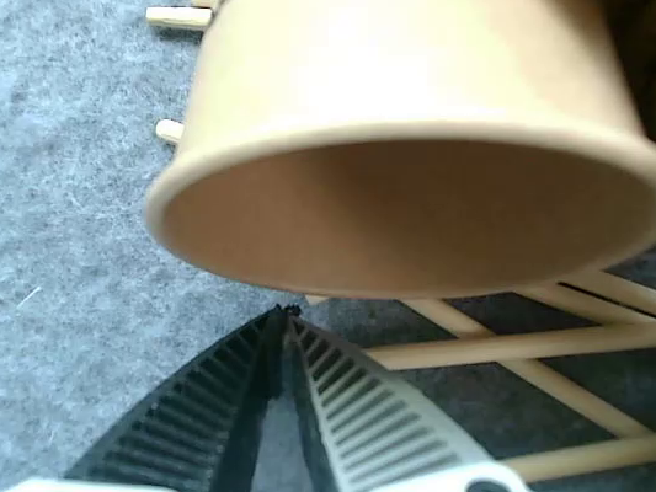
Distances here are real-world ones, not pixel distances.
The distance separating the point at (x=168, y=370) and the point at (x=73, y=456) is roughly 3.0 cm.
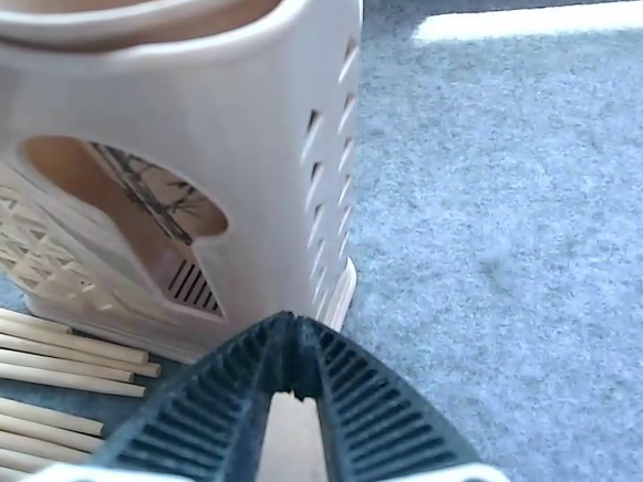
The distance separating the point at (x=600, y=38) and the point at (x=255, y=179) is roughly 32.4 cm.
